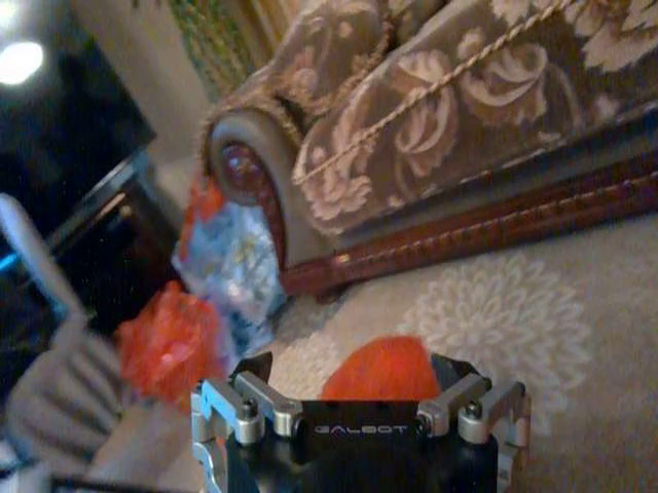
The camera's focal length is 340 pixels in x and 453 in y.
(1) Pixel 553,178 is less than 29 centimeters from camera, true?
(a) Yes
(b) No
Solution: b
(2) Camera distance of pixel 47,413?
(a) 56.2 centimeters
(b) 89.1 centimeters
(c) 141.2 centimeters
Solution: c
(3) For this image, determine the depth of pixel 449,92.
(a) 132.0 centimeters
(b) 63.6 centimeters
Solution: b
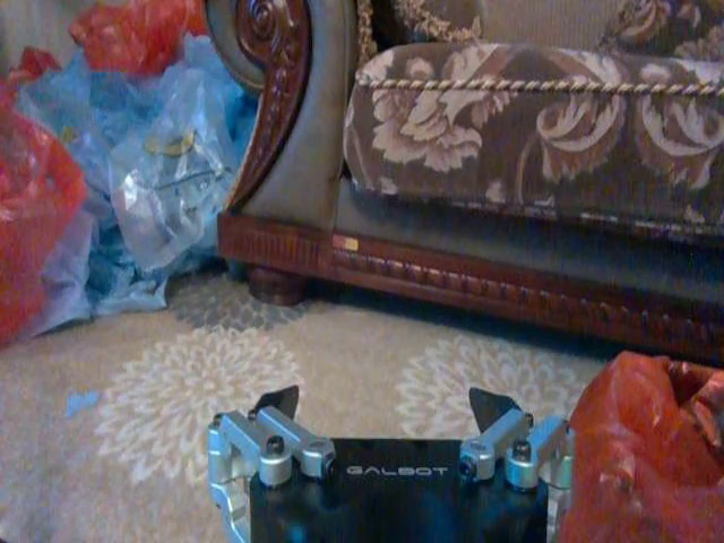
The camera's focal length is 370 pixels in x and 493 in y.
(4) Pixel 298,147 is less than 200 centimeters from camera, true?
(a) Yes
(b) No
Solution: a
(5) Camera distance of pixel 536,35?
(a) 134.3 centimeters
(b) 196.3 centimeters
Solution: a
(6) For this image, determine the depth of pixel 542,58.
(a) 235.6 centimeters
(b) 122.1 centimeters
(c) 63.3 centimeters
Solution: c
